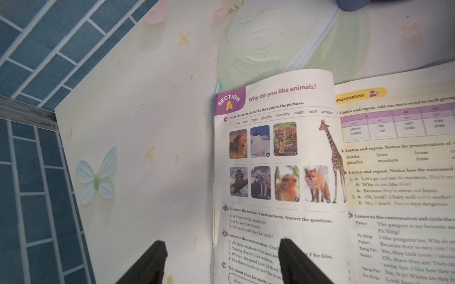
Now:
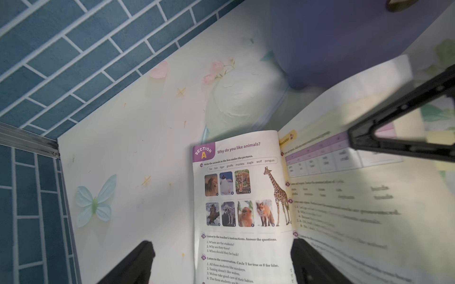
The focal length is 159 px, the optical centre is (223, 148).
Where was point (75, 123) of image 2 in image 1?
[69, 90]
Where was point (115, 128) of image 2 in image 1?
[112, 93]
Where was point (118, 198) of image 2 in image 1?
[120, 173]
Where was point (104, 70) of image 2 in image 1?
[89, 18]
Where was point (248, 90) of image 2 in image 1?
[275, 23]
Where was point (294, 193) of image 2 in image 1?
[351, 162]
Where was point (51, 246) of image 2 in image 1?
[60, 223]
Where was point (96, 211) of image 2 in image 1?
[99, 187]
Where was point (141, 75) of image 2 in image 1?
[135, 23]
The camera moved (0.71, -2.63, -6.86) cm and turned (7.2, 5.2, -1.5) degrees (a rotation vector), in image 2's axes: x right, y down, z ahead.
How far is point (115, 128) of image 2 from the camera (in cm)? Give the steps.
Match in image 1: (112, 93)
Lens distortion: small
Without the rotation = (112, 93) rotated by (-7.2, -5.2, 1.5) degrees = (95, 108)
Disparity in x = 95 - 115 = -20 px
Pixels from centre = 95 - 223 = -128 px
Depth = (focal length * move right - pixels from centre * move ahead) / disparity = (159 * 0.71 - (-128) * (-6.86)) / (-20) = (112.89 - 878.08) / (-20) = -765.19 / (-20) = 38.3 cm
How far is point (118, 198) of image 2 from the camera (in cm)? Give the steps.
Match in image 1: (120, 173)
Lens distortion: small
Without the rotation = (120, 173) rotated by (-7.2, -5.2, 1.5) degrees = (94, 193)
Disparity in x = 94 - 118 = -24 px
Pixels from centre = 94 - 223 = -129 px
Depth = (focal length * move right - pixels from centre * move ahead) / disparity = (159 * 0.71 - (-129) * (-6.86)) / (-24) = (112.89 - 884.94) / (-24) = -772.05 / (-24) = 32.2 cm
